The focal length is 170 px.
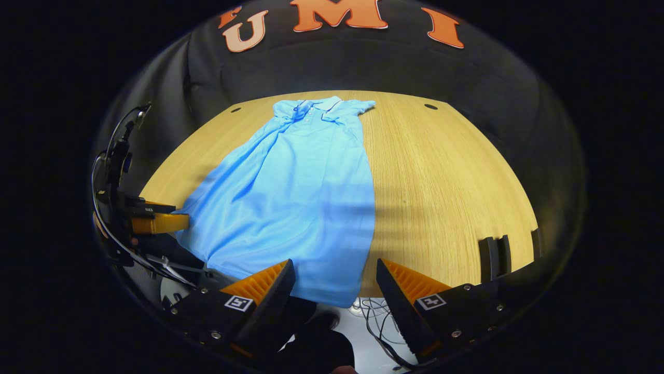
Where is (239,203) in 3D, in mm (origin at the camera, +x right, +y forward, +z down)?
(-135, 214, 20)

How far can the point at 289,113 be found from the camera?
391 mm

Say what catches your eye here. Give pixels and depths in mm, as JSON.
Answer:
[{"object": "shirt", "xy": [306, 192], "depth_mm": 224}]

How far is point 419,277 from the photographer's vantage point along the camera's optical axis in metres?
0.098

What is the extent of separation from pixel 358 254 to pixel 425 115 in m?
0.475

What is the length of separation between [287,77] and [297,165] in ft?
2.021

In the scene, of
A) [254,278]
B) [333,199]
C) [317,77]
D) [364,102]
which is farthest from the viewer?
[317,77]

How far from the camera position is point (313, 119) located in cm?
38.0

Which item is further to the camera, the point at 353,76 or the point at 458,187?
the point at 353,76

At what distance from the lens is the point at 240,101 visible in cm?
67.1

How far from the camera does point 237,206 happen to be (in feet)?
0.688

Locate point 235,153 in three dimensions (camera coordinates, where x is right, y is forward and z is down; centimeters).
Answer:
(-19.8, 29.0, -8.7)

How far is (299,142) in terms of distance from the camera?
305mm

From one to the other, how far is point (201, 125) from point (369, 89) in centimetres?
94.1

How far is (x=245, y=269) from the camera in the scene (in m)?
0.148

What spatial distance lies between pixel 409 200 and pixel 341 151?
143 millimetres

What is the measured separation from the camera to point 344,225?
0.182m

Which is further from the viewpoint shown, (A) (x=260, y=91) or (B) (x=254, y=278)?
(A) (x=260, y=91)
